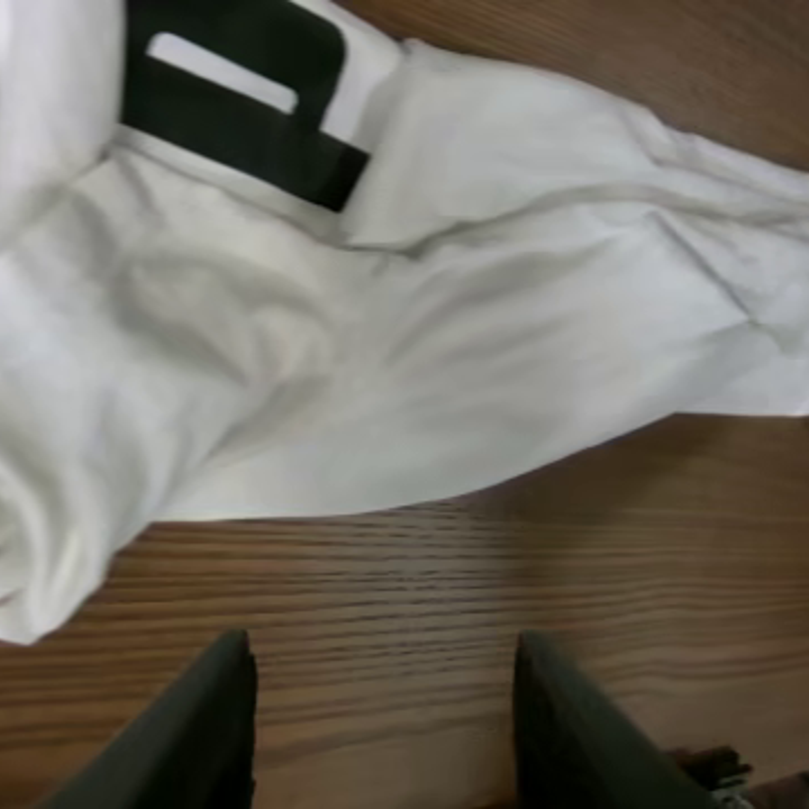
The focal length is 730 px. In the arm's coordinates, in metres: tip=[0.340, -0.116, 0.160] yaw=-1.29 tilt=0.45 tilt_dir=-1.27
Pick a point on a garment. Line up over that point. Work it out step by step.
Garment: at (41, 338)
Spot straight below the gripper: (173, 322)
Offset right in the picture ≈ -0.036 m
Offset up in the picture ≈ 0.003 m
Picture right, in the arm's axes = (cos(yaw), sin(yaw)) = (cos(-1.29), sin(-1.29)) = (0.277, -0.961)
Picture up, in the arm's axes = (-sin(yaw), cos(yaw)) = (0.961, 0.277)
Move = offset right × picture right + offset up × picture up = -0.036 × (0.277, -0.961) + 0.003 × (0.961, 0.277) = (-0.007, 0.035) m
Target = tip + move = (0.340, -0.116) + (-0.007, 0.035) = (0.333, -0.081) m
Length of the move = √((-0.007)² + 0.035²) = 0.036 m
Lined up already (within 0.02 m)? 0.036 ≥ 0.02, so no
